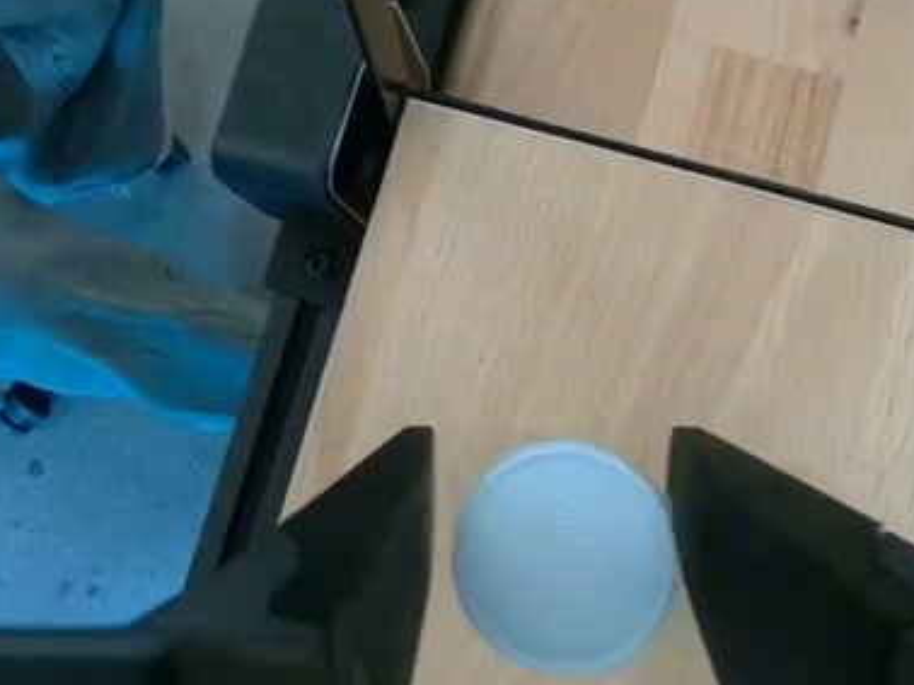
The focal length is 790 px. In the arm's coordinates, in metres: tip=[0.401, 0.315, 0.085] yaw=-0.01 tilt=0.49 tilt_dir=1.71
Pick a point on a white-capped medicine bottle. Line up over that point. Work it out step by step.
White-capped medicine bottle: pixel (557, 553)
Going straight down, the gripper lands at: (554, 464)
Offset right in the picture ≈ 0.000 m
Offset up in the picture ≈ -0.010 m
Picture right, in the arm's axes = (cos(yaw), sin(yaw)) = (cos(-0.01), sin(-0.01)) = (1.000, -0.010)
Picture up, in the arm's axes = (-sin(yaw), cos(yaw)) = (0.010, 1.000)
Move = offset right × picture right + offset up × picture up = 0.000 × (1.000, -0.010) + (-0.010) × (0.010, 1.000) = (0.000, -0.010) m
New position = tip + move = (0.401, 0.315) + (0.000, -0.010) = (0.401, 0.305) m
Distance to move = √(0.000² + (-0.010)²) = 0.010 m
Lined up already (within 0.02 m)? 0.010 < 0.02, so yes
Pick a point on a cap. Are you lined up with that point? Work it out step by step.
Cap: pixel (656, 548)
Going straight down, the gripper lands at: (554, 464)
Offset right in the picture ≈ 0.011 m
Offset up in the picture ≈ -0.009 m
Picture right, in the arm's axes = (cos(yaw), sin(yaw)) = (cos(-0.01), sin(-0.01)) = (1.000, -0.010)
Picture up, in the arm's axes = (-sin(yaw), cos(yaw)) = (0.010, 1.000)
Move = offset right × picture right + offset up × picture up = 0.011 × (1.000, -0.010) + (-0.009) × (0.010, 1.000) = (0.011, -0.009) m
New position = tip + move = (0.401, 0.315) + (0.011, -0.009) = (0.412, 0.306) m
Distance to move = √(0.011² + (-0.009)²) = 0.014 m
Lined up (within 0.02 m)? 0.014 < 0.02, so yes
